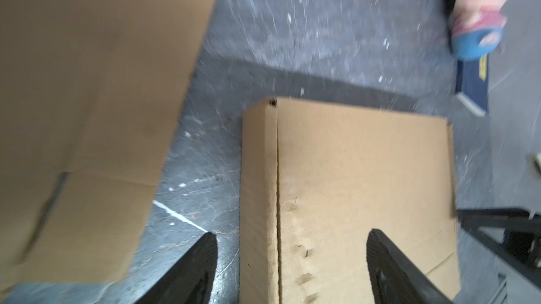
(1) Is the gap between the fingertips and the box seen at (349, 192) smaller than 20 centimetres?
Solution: Yes
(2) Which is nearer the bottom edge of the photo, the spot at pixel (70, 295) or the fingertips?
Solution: The spot at pixel (70, 295)
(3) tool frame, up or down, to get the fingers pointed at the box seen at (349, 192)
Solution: Down
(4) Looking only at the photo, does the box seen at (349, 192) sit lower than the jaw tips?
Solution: No
